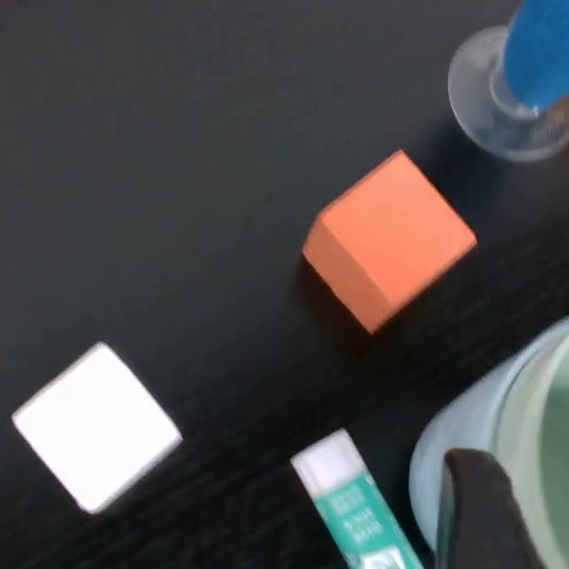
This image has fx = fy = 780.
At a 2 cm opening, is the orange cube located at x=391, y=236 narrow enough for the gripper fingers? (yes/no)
no
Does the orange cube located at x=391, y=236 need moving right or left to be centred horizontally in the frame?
left
